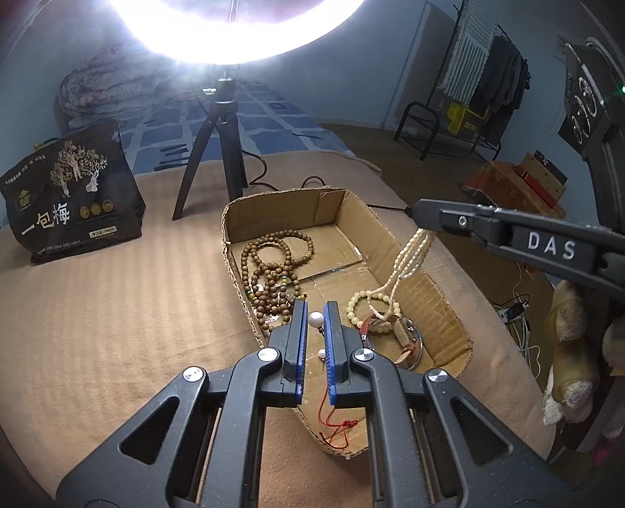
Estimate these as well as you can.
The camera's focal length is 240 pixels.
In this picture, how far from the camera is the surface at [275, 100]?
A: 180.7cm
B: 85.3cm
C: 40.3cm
B
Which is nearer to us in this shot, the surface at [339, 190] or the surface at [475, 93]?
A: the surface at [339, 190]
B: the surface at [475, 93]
A
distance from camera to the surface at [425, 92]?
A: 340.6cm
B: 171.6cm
B
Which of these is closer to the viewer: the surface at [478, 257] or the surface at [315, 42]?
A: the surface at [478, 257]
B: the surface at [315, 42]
A
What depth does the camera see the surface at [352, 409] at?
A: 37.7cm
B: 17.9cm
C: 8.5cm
B
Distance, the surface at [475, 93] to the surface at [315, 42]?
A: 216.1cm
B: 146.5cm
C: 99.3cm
B
